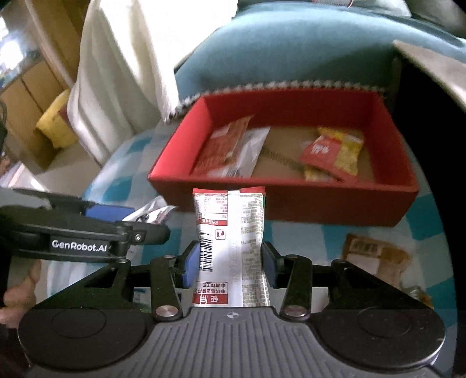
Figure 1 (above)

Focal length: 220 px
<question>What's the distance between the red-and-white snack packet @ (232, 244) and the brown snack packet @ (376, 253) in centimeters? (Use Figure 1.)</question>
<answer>Approximately 14.7 cm</answer>
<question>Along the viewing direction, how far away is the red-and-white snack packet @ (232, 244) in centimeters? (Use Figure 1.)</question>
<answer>Approximately 14.0 cm</answer>
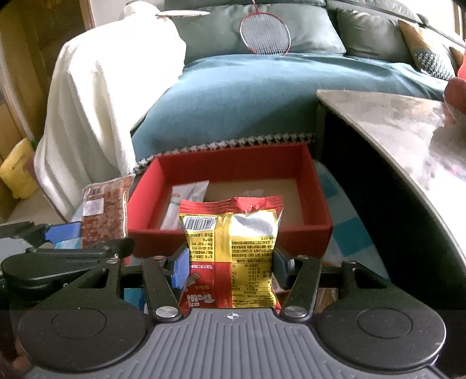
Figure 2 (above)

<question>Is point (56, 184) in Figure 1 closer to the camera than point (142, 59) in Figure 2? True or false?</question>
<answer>False</answer>
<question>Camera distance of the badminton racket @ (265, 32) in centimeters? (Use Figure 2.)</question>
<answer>Approximately 67.1 cm</answer>
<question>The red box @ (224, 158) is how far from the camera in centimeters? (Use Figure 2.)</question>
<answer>Approximately 38.2 cm</answer>
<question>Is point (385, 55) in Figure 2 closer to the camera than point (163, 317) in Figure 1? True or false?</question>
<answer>False</answer>
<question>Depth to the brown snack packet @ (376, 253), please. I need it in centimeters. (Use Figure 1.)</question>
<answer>Approximately 17.4 cm</answer>
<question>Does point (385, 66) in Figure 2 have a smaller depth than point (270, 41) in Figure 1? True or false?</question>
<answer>False</answer>
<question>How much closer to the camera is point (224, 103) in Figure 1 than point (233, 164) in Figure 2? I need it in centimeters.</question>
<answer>5.8 cm</answer>
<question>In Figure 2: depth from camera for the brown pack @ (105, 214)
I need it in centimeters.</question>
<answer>Approximately 20.1 cm</answer>
